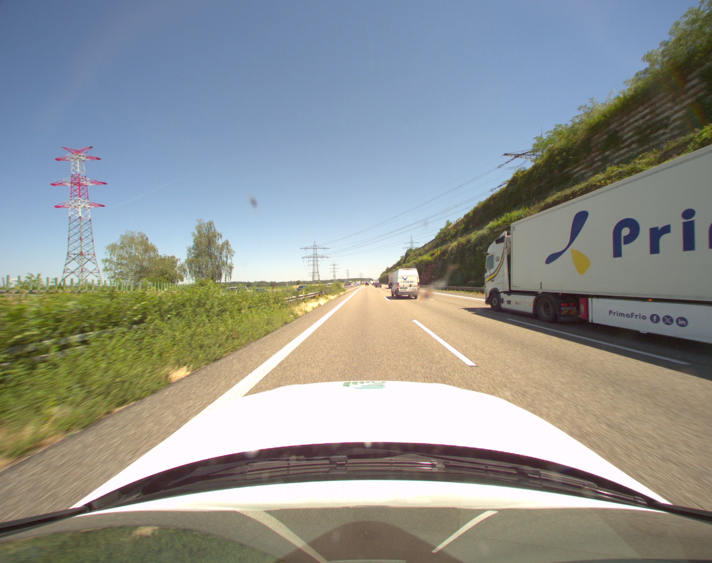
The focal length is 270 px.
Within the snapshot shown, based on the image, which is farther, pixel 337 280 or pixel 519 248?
pixel 337 280

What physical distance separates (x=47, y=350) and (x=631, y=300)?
1137cm

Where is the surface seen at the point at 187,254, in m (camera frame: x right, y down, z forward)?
(-32.95, -4.76, 50.60)

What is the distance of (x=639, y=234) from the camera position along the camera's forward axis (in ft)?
20.8

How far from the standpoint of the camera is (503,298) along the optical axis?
12.7 meters

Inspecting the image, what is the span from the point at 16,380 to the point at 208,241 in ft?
180

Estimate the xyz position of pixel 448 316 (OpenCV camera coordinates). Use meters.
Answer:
(3.77, 1.55, 11.55)

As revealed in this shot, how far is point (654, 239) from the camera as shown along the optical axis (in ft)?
19.7

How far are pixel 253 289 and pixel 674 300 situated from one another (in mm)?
12515

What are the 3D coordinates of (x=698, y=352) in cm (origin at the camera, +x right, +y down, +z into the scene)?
(678, 143, 535)

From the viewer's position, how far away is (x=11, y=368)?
3059 millimetres

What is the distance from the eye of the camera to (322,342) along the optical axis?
268 inches

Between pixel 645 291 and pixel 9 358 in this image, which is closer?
pixel 9 358

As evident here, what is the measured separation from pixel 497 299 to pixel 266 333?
36.5 feet

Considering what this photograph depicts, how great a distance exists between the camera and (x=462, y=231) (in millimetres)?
61201

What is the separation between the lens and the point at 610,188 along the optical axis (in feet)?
23.1

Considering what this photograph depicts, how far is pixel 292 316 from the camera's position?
1141 cm

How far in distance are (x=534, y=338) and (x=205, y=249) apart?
5662 centimetres

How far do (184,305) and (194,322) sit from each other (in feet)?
3.09

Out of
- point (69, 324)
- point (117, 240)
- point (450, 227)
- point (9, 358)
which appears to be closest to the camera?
point (9, 358)

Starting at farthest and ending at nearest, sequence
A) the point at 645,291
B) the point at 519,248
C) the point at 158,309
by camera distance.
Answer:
the point at 519,248, the point at 645,291, the point at 158,309

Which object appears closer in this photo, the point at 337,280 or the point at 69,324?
the point at 69,324

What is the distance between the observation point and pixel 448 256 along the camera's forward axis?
2083 inches
